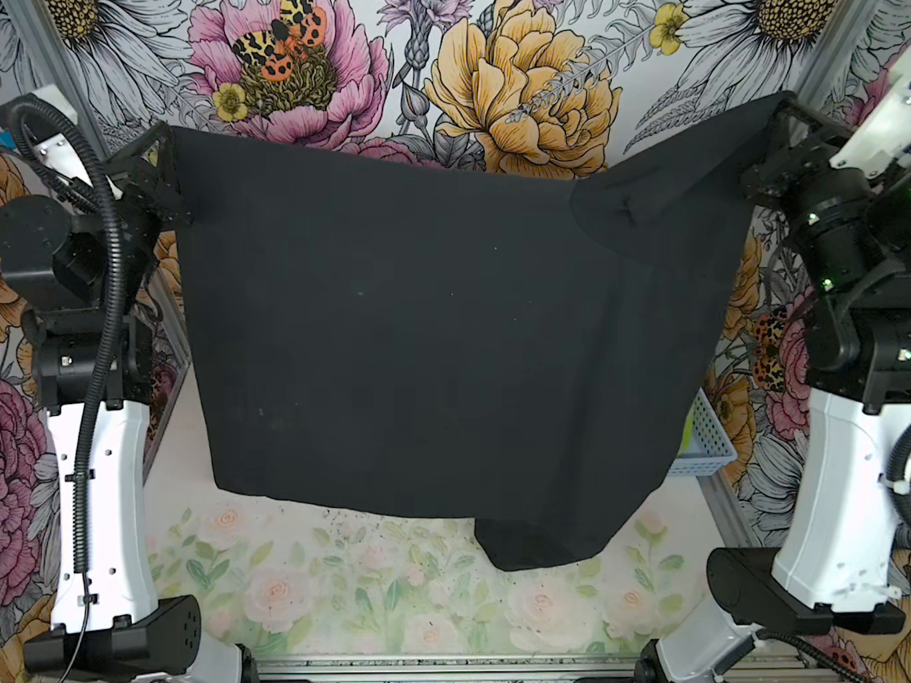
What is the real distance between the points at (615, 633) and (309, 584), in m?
0.52
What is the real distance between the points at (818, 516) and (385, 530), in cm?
66.1
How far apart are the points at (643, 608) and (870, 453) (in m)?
0.57
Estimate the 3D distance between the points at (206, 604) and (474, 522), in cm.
47.3
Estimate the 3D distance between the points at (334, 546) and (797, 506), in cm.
69.8
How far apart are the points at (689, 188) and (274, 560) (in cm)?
82.5
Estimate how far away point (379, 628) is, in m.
0.83
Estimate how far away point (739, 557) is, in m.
0.50
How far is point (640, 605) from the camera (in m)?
0.85
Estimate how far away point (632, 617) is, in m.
0.84
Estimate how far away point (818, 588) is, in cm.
40.8
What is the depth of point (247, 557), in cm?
90.9
